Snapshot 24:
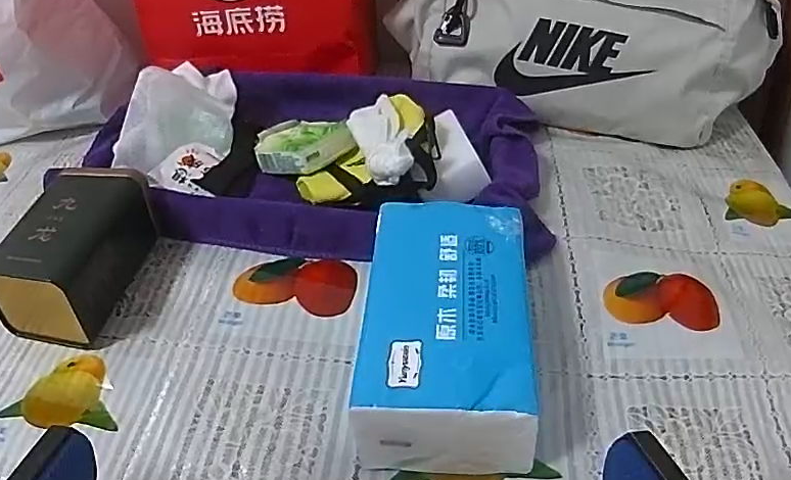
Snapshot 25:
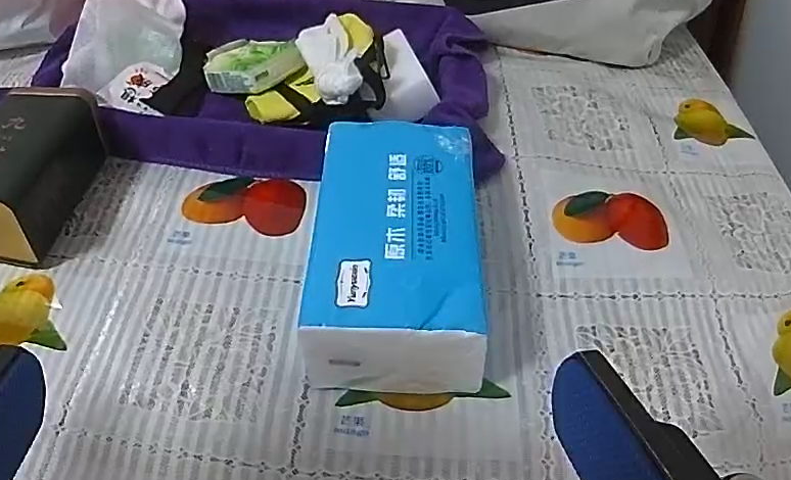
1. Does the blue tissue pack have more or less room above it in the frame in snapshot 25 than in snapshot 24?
less
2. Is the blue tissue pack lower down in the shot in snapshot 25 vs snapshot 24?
no
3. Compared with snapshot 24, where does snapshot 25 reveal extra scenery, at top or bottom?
bottom
